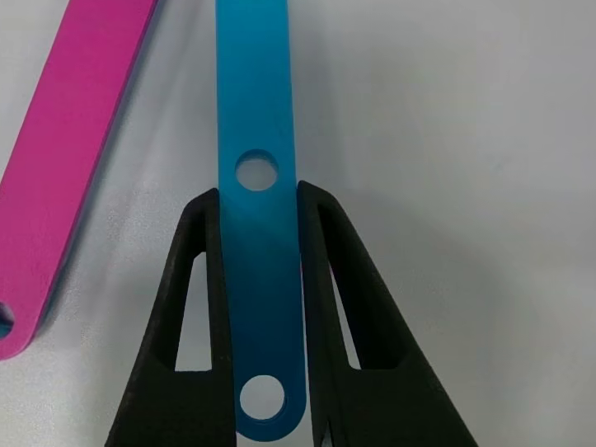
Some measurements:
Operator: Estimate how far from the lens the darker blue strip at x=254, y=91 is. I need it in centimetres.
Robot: The camera is 13.2 cm from the darker blue strip at x=254, y=91.
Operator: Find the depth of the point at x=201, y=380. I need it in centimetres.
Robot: 8.3 cm.
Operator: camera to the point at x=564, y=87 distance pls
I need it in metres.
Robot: Roughly 0.160 m.
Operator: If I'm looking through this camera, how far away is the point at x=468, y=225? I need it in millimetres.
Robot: That's 152 mm.
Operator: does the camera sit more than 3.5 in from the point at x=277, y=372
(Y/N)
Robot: Y
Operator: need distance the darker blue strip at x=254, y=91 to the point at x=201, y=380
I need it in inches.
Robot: 3.0 in or so.
